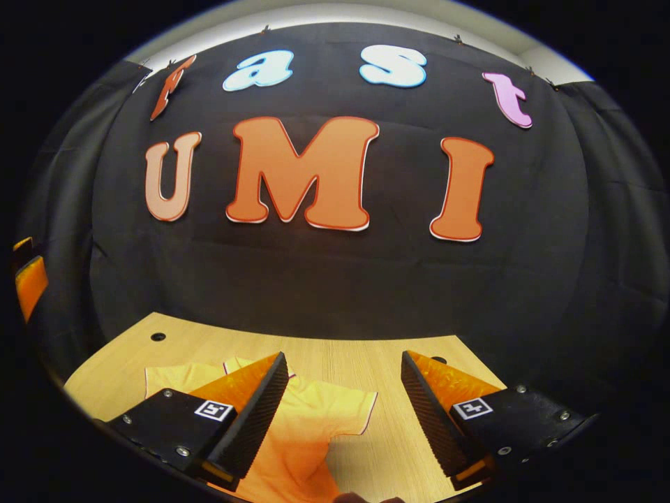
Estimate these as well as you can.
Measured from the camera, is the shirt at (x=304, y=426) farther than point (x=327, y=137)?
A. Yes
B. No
B

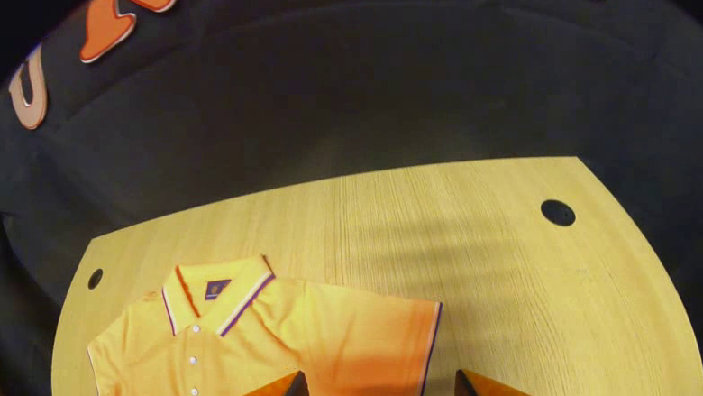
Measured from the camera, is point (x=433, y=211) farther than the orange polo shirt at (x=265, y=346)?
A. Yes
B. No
A

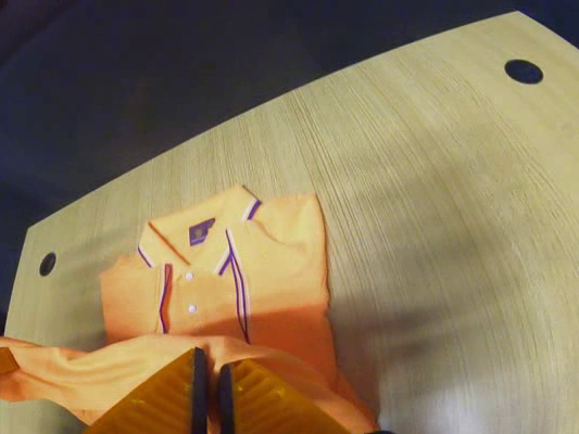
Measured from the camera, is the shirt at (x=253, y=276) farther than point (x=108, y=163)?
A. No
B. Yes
A

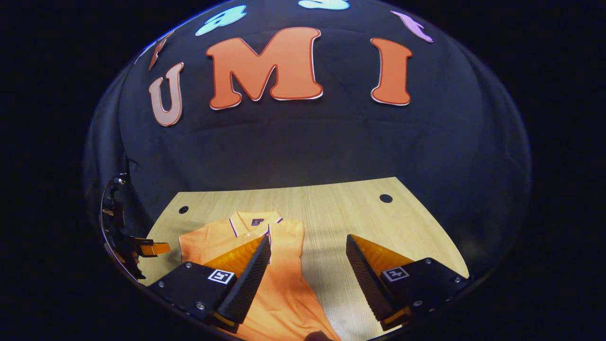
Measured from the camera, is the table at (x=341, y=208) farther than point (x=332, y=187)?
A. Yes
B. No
B

